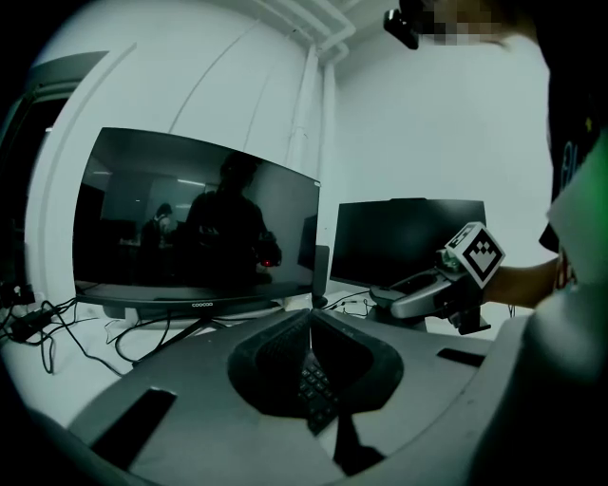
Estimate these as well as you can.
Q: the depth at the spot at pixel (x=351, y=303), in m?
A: 0.618 metres
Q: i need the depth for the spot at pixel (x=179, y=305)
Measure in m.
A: 0.221 metres
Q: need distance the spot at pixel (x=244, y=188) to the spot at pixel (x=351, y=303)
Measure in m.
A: 0.624 metres
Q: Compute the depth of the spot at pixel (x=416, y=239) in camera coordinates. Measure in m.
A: 0.405 metres
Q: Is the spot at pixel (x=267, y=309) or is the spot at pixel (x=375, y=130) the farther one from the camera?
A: The spot at pixel (x=375, y=130)
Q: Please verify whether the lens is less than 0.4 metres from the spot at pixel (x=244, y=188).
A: Yep
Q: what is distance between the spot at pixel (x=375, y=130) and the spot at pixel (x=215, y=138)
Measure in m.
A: 0.831 metres
